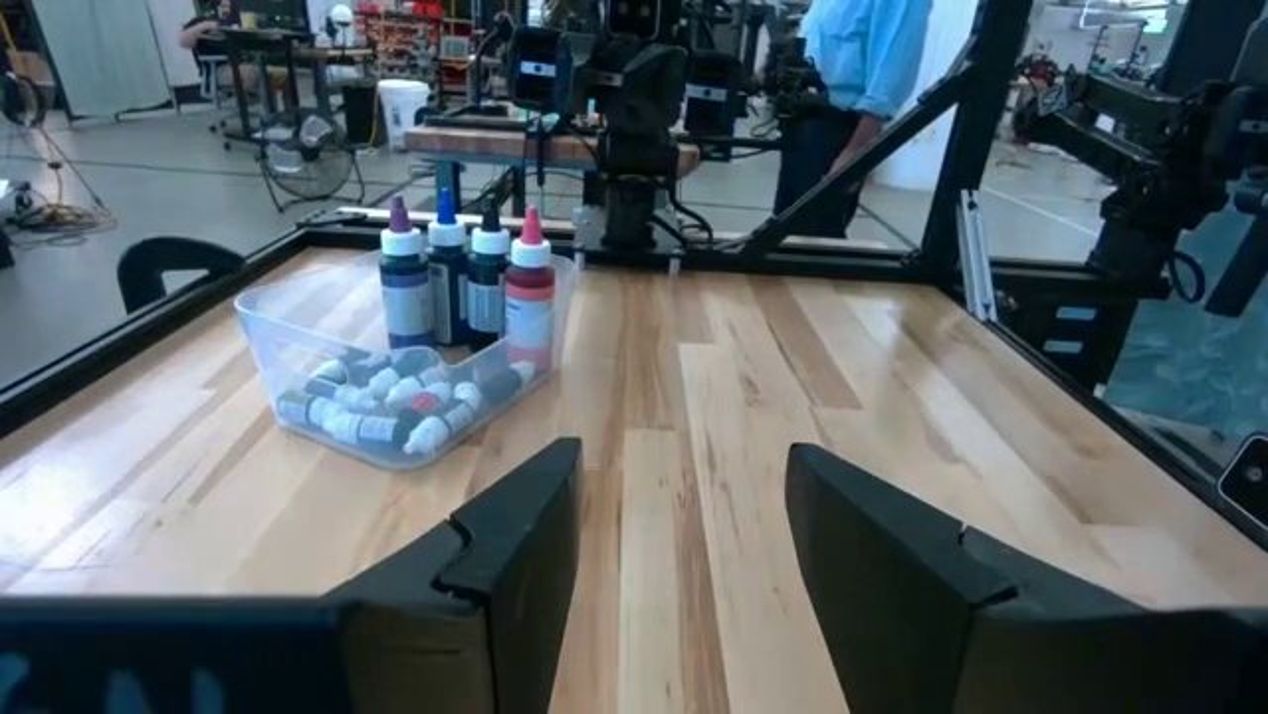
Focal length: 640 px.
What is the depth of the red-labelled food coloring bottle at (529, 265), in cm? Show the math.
Physical span ≈ 11.3 cm
Edge pixels: (529, 207), (529, 359)
Span in the image = 359 - 207 = 152 px
Depth = focal length * physical span / span in the image = 640 * 11.3 / 152 = 47.6 cm
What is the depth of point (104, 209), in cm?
345.4
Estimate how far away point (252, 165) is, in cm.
431.8
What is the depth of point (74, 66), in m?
4.032
